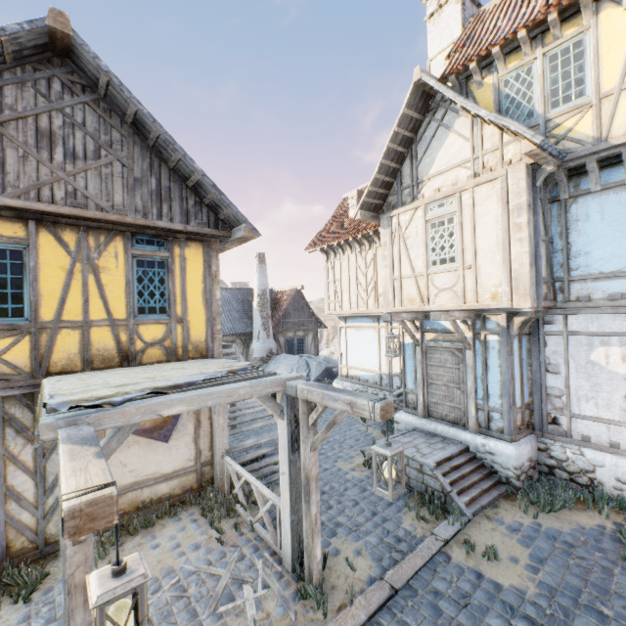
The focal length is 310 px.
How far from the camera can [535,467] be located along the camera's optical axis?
7172 millimetres

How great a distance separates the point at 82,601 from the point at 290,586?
293 cm

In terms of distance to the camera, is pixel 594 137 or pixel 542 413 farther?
pixel 542 413

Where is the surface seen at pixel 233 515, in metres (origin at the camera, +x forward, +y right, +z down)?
(6.27, -1.60, 4.06)

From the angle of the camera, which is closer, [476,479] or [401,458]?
[401,458]

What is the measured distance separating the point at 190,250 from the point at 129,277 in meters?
1.40

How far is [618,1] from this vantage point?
575 cm

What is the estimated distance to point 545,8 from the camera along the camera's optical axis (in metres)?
6.26

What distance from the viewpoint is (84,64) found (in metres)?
5.45

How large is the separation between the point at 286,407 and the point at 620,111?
8067 mm

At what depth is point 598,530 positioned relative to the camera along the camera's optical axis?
5.57 m

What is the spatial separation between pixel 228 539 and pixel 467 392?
20.2 ft

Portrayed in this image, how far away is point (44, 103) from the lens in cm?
535

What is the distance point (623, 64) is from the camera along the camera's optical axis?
5.72 meters

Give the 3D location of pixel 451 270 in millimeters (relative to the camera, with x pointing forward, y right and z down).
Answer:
(7852, 3472, -1067)

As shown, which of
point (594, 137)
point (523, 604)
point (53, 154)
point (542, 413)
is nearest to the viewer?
point (523, 604)

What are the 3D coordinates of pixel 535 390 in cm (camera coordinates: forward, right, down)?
(738, 525, 183)

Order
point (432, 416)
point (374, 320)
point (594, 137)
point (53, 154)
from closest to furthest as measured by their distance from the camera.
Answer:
point (53, 154), point (594, 137), point (432, 416), point (374, 320)

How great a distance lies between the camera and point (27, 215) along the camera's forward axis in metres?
5.33

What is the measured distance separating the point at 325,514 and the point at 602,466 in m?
5.72

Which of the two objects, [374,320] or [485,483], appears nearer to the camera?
[485,483]

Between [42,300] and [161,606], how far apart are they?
16.9ft

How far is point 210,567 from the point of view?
5.00 meters
